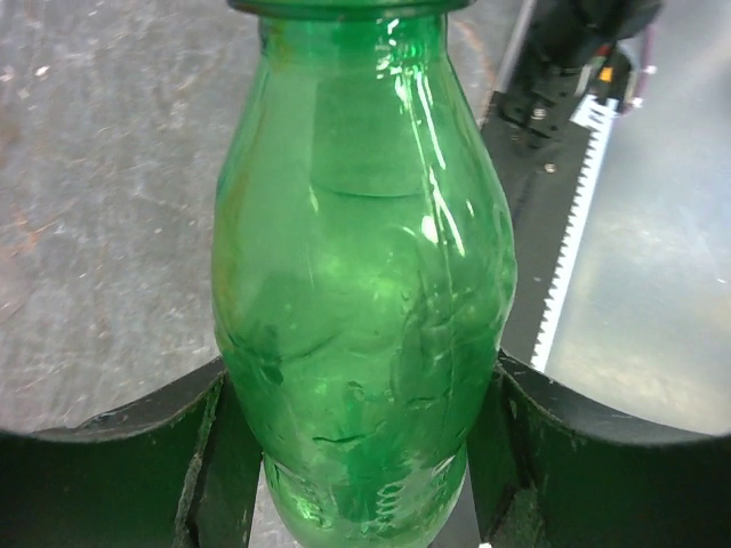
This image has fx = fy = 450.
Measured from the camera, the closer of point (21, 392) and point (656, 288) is point (21, 392).
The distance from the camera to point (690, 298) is 45 centimeters.
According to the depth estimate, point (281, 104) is 7 centimeters from the camera.
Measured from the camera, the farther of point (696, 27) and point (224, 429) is point (696, 27).
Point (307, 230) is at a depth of 7 centimeters.
